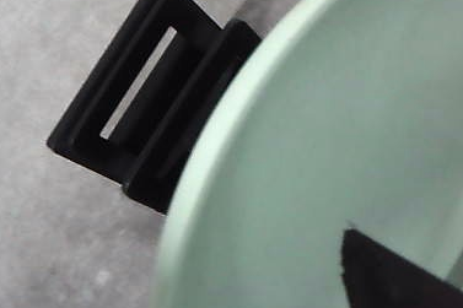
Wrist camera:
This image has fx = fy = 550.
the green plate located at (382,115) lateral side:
right
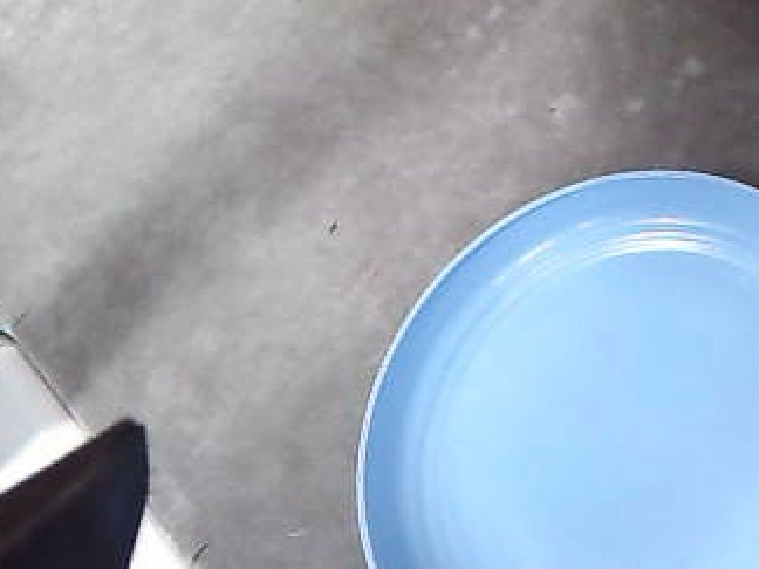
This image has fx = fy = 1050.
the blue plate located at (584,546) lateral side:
right
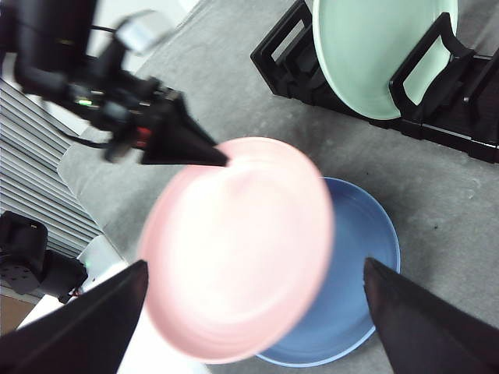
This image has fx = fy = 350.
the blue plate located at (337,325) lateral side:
right
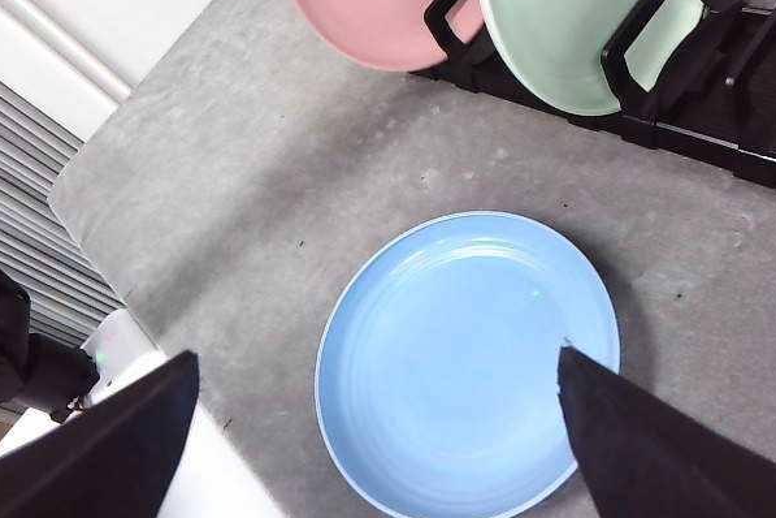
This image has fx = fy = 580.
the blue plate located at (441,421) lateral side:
right
